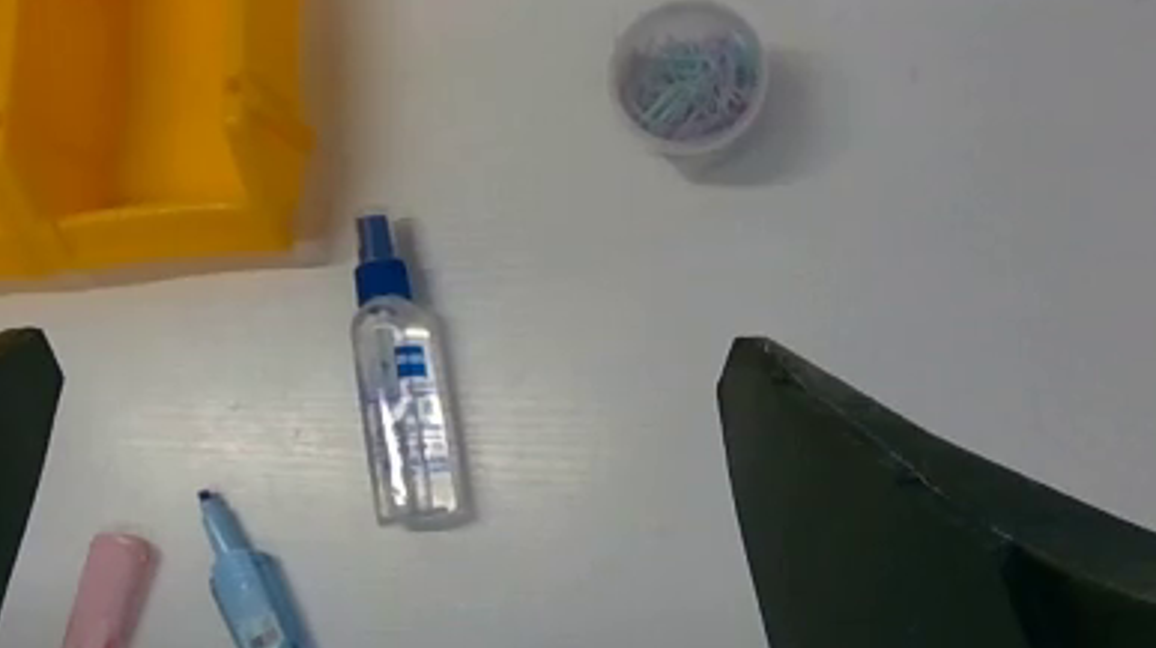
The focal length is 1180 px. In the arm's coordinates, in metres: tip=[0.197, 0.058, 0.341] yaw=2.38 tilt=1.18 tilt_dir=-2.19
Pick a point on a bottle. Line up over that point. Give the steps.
Bottle: at (416, 467)
Spot straight below the gripper: (695, 496)
Offset right in the image: about -0.104 m
Offset up in the image: about 0.011 m
Image right, in the arm's axes = (cos(yaw), sin(yaw)) = (cos(2.38), sin(2.38)) = (-0.724, 0.690)
Image up, in the arm's axes = (-sin(yaw), cos(yaw)) = (-0.690, -0.724)
Move = offset right * image right + offset up * image up = -0.104 * (-0.724, 0.690) + 0.011 * (-0.690, -0.724) = (0.068, -0.080) m
New position = tip + move = (0.197, 0.058) + (0.068, -0.080) = (0.265, -0.022) m
Distance to move = sqrt(0.068^2 + (-0.080)^2) = 0.105 m
Lined up before moving (within 0.02 m)? 0.105 >= 0.02, so no
